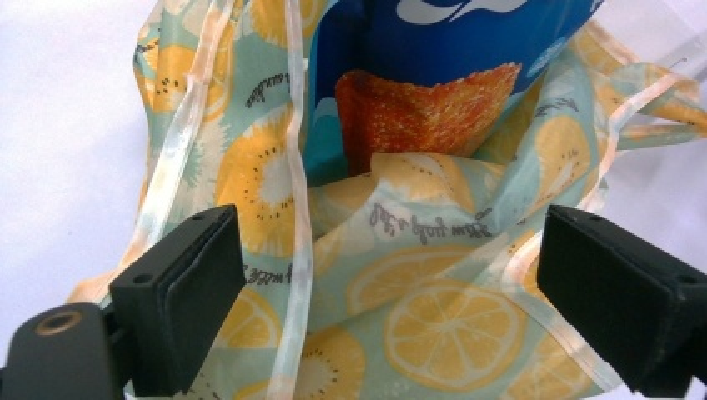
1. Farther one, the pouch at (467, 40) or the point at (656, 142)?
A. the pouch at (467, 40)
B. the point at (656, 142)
B
